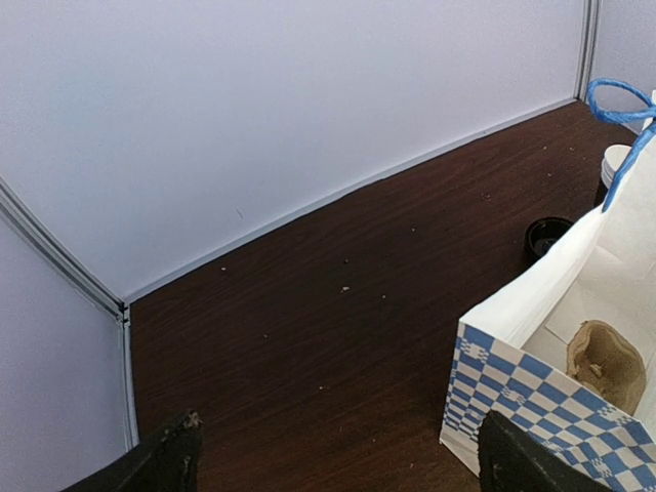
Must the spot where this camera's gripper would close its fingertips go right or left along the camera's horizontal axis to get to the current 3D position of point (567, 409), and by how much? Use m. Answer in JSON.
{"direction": "right", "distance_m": 0.089}

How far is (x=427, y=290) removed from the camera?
0.441 meters

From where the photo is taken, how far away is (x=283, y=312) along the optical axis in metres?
0.471

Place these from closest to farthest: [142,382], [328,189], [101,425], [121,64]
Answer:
[121,64] < [101,425] < [142,382] < [328,189]

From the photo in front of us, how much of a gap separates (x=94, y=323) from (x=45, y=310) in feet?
0.383

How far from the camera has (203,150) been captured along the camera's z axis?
1.556ft

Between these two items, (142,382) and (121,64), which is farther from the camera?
(142,382)

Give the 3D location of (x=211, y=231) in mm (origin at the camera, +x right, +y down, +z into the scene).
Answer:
(-218, -44, 572)

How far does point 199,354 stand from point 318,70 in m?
0.449

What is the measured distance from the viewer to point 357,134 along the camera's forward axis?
1.832 feet

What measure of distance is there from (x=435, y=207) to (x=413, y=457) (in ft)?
1.210

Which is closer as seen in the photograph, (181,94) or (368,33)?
(181,94)

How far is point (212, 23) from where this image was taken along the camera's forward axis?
35.7 centimetres

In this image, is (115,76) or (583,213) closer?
(115,76)

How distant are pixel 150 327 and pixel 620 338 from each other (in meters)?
0.667

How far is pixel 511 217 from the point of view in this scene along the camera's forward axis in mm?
481

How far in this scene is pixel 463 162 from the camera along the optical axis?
58.6 cm

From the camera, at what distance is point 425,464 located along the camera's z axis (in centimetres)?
30.7

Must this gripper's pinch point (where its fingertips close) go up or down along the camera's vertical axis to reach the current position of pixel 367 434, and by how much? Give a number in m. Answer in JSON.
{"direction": "down", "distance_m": 0.142}

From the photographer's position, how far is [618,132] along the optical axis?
0.556 metres

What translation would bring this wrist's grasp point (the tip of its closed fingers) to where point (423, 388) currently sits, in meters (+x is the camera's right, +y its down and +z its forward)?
(0.097, 0.096, 0.268)

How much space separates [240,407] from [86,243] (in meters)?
0.381

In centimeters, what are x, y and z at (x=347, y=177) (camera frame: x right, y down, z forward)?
(2.0, -14.1, 61.0)

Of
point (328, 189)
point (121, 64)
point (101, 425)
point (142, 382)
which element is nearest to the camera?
point (121, 64)

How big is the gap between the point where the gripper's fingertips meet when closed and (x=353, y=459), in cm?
28.8

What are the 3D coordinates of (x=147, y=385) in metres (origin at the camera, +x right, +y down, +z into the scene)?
(-0.284, 0.194, 0.437)

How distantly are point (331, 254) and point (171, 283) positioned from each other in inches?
11.47
